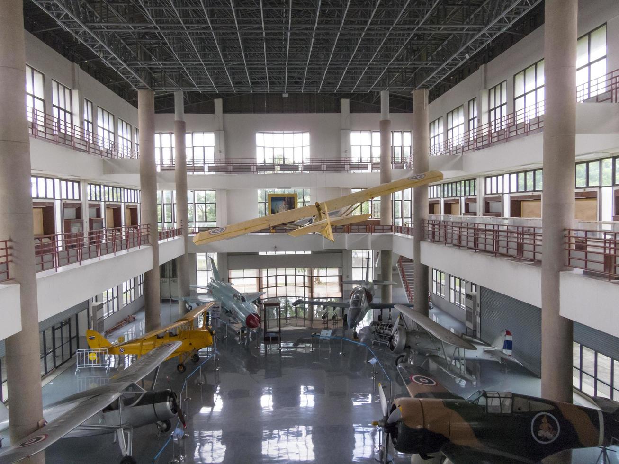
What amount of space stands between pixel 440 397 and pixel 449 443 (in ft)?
6.86

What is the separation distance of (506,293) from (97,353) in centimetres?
1770

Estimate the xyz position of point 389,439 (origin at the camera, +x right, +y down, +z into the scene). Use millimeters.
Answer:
(2138, 5548, 11562)

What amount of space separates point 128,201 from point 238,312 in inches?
650

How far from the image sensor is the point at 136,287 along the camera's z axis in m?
32.1

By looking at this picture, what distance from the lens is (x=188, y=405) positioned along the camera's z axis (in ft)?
51.0

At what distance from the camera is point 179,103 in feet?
88.9

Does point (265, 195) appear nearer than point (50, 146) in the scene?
No

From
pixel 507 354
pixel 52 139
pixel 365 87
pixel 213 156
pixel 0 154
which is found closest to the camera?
pixel 0 154

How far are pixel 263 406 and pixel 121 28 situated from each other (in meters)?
15.9

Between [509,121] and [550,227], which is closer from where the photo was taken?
[550,227]

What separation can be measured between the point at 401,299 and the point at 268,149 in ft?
55.6

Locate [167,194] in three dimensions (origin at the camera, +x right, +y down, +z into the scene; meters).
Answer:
(-12.49, -3.27, 38.06)

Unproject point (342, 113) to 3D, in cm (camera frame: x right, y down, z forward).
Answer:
(279, -1008, 3694)

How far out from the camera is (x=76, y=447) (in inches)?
500

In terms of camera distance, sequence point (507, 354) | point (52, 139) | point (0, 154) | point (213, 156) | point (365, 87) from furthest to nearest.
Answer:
point (213, 156) > point (365, 87) > point (52, 139) > point (507, 354) > point (0, 154)

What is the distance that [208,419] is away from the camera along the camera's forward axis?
14.4 m

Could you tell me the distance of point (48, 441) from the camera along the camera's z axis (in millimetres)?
8742

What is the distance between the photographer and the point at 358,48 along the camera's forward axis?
22.1 meters

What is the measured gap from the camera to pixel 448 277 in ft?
99.8

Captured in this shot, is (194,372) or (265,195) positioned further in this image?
(265,195)

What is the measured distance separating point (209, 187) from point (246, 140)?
9858 mm

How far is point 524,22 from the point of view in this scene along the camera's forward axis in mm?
22000
